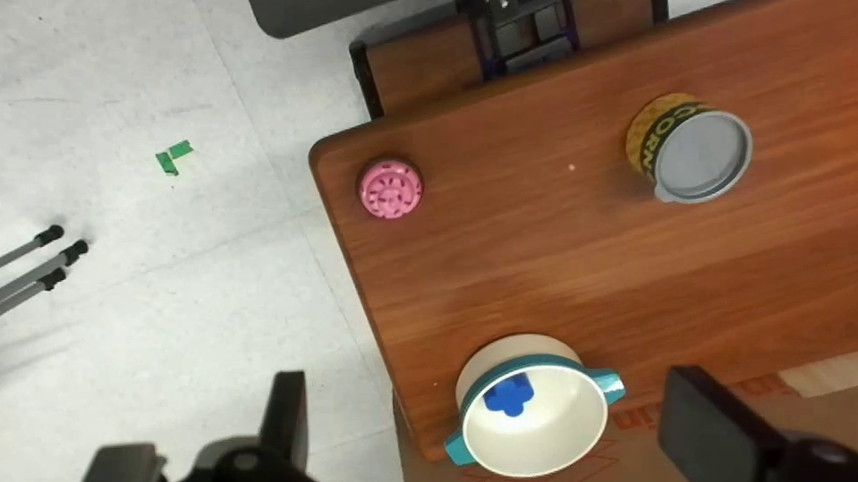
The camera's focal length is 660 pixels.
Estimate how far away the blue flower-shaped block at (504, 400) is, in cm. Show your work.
Physical size ≈ 4.3 cm
Edges: (488, 408), (531, 388)
Apparent size = √((531 − 488)² + (408 − 388)²) = 47 px
Depth = focal length × physical size / apparent size = 660 × 4.3 / 47 = 60.4 cm
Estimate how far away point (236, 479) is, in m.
0.109
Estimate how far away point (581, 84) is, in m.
0.484
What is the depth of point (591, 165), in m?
0.517
